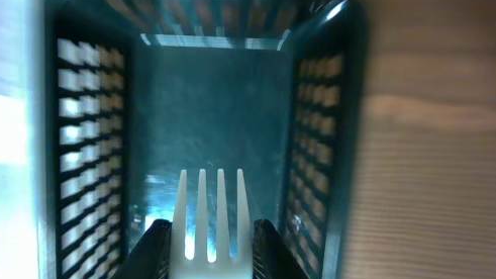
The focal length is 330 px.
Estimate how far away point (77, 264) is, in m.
0.162
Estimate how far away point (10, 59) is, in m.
0.217
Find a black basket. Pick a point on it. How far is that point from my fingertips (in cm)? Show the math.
Where the fingertips would meet: pixel (208, 246), depth ≈ 9.5 cm
Black basket: pixel (204, 63), depth ≈ 20.3 cm
Ahead = object depth - fingertip depth = 20.3 - 9.5 = 10.8 cm
Right of the fingertips ≈ -0.3 cm
Down from the fingertips ≈ -7.4 cm
Total distance = sqrt(ahead^2 + right^2 + down^2) = sqrt(10.8^2 + (-0.3)^2 + (-7.4)^2) = 13.1 cm
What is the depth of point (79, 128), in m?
0.155
